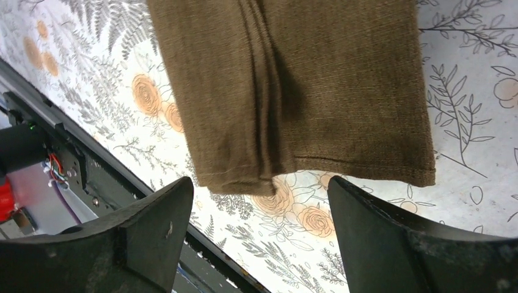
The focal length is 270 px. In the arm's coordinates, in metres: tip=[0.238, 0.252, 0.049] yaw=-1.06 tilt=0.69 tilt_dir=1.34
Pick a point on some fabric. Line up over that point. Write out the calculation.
Fabric: pixel (295, 72)
Where the gripper would land: (285, 160)
Gap right in the image: about 0.005 m
Gap up in the image: about 0.057 m
Image right, in the arm's axes = (cos(yaw), sin(yaw)) = (cos(-1.06), sin(-1.06)) = (0.489, -0.872)
Image up, in the arm's axes = (-sin(yaw), cos(yaw)) = (0.872, 0.489)
Move = gap right * image right + gap up * image up = 0.005 * (0.489, -0.872) + 0.057 * (0.872, 0.489) = (0.052, 0.024) m
Goal = tip + move = (0.238, 0.252) + (0.052, 0.024) = (0.290, 0.276) m
Distance to move = sqrt(0.052^2 + 0.024^2) = 0.057 m
Lined up to begin with (within 0.02 m)? 0.057 >= 0.02, so no
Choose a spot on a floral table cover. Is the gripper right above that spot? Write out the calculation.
Floral table cover: pixel (80, 46)
Where the gripper would land: (285, 160)
Gap right in the image: about -0.244 m
Gap up in the image: about 0.067 m
Image right, in the arm's axes = (cos(yaw), sin(yaw)) = (cos(-1.06), sin(-1.06)) = (0.489, -0.872)
Image up, in the arm's axes = (-sin(yaw), cos(yaw)) = (0.872, 0.489)
Move = gap right * image right + gap up * image up = -0.244 * (0.489, -0.872) + 0.067 * (0.872, 0.489) = (-0.061, 0.246) m
Goal = tip + move = (0.238, 0.252) + (-0.061, 0.246) = (0.177, 0.498) m
Distance to move = sqrt((-0.061)^2 + 0.246^2) = 0.253 m
Lined up (within 0.02 m)? 0.253 >= 0.02, so no
